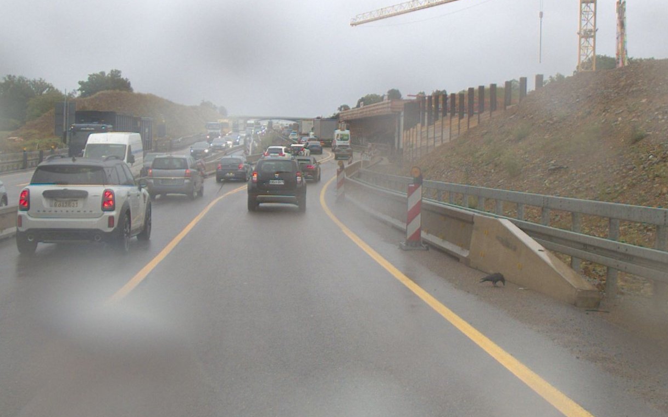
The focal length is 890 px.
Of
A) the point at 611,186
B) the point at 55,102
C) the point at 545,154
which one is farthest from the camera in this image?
the point at 545,154

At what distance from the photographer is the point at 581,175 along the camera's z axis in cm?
2501

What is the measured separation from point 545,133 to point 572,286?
2352cm

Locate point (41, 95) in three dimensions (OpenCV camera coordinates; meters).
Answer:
(-4.57, -1.69, 13.61)

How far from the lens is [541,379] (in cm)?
671

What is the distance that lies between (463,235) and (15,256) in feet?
26.2

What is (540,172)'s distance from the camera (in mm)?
28141

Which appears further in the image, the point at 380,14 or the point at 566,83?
the point at 566,83

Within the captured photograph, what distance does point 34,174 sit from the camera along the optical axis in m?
13.6

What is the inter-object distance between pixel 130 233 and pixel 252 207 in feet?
41.1

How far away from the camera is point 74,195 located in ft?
44.9

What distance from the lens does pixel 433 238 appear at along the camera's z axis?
659 inches

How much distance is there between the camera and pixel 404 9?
53.5ft

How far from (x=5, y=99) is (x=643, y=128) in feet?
61.7

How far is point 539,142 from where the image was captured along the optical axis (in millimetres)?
32531

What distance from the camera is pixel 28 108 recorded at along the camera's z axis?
1358 cm

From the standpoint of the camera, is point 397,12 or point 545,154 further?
point 545,154

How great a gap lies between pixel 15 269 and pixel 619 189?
14.2 m

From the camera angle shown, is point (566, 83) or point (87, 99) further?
point (566, 83)

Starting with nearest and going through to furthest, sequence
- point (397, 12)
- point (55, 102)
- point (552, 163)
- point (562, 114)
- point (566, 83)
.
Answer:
point (55, 102), point (397, 12), point (552, 163), point (562, 114), point (566, 83)

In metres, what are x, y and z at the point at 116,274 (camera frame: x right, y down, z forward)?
(-3.40, 0.99, 13.75)

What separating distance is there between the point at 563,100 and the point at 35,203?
27.5 meters

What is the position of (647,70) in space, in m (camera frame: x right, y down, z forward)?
(11.60, -4.90, 33.31)
